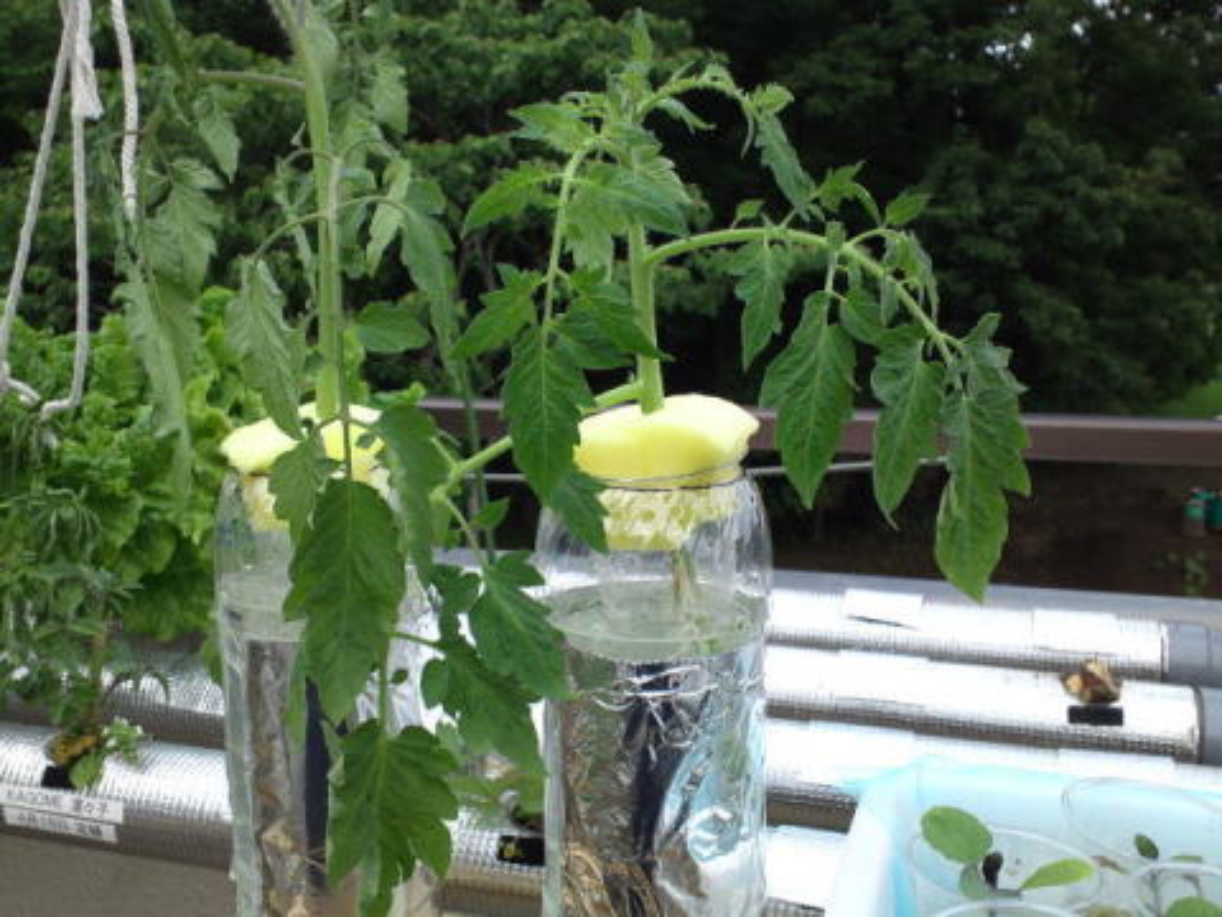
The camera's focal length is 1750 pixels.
### What is the true 3D distance from pixel [332, 640] to the metal pipe seen at [983, 704], in centimeters?
81.5 cm

### Is the distance from the camera to pixel [721, 543] smaller than the distance from the camera to the metal pipe seen at [983, 704]?
yes

### Along the viewing direction, how far away is pixel [332, 640], in centimeters?
83.5 cm

### Does the camera see pixel [859, 719] at a greater distance than pixel [352, 24]?
yes

